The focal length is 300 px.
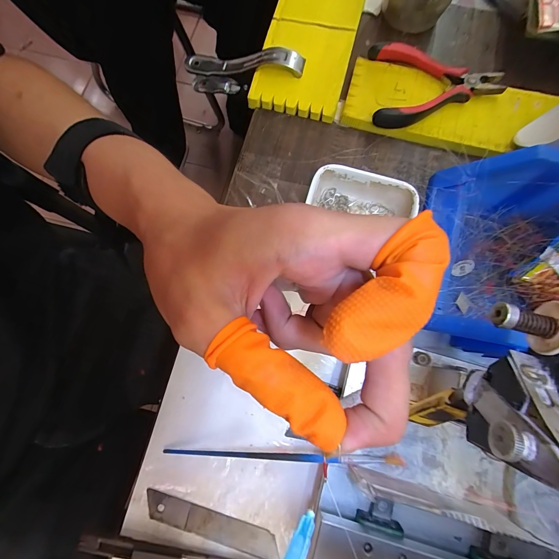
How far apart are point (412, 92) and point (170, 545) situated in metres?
0.40

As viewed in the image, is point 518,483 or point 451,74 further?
point 451,74

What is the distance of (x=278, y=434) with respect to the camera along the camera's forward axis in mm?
222

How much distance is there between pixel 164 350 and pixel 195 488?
0.18m

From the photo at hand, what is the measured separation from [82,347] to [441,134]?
15.99 inches

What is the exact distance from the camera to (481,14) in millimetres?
295

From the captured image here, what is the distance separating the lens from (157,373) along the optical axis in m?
0.36

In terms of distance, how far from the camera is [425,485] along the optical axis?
19.1cm

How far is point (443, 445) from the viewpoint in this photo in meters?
0.20

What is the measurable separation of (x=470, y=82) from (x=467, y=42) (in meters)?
0.08

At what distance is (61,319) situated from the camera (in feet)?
1.02

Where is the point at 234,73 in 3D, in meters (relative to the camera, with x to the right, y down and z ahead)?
(-0.042, -0.194, 0.283)

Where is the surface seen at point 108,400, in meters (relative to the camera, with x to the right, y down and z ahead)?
(-0.190, 0.134, 0.333)

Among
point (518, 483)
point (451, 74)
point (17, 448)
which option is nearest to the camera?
point (518, 483)

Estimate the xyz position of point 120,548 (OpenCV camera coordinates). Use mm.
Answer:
(-107, 181, 202)

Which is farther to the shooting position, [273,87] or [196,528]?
[273,87]

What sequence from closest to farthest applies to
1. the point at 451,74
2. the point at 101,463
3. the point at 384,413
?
1. the point at 384,413
2. the point at 451,74
3. the point at 101,463

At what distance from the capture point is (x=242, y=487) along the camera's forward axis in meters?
0.22

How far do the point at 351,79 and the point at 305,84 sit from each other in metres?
0.04

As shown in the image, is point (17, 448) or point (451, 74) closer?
point (451, 74)

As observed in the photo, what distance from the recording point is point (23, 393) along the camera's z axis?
284 millimetres

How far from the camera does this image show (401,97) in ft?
0.86

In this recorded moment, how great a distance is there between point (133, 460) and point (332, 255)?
383mm
